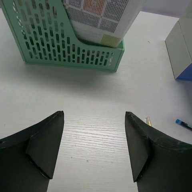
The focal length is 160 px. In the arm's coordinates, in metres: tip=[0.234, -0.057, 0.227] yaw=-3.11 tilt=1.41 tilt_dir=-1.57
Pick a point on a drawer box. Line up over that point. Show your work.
Drawer box: pixel (190, 40)
Spot straight below the gripper: (79, 155)
Error right in the picture ~ 0.272 m
Error up in the picture ~ 0.283 m
Picture right, in the arm's axes = (cos(yaw), sin(yaw)) = (cos(-3.11), sin(-3.11)) = (-1.000, -0.032)
Picture up, in the arm's axes = (-sin(yaw), cos(yaw)) = (0.032, -1.000)
Move = error right * picture right + error up * picture up = 0.272 * (-1.000, -0.032) + 0.283 * (0.032, -1.000) = (-0.263, -0.292) m
New position = tip + move = (0.234, -0.057) + (-0.263, -0.292) = (-0.029, -0.349) m
Distance to move = sqrt((-0.263)**2 + (-0.292)**2) = 0.393 m
Lined up to begin with (within 0.02 m)? 0.393 >= 0.02, so no
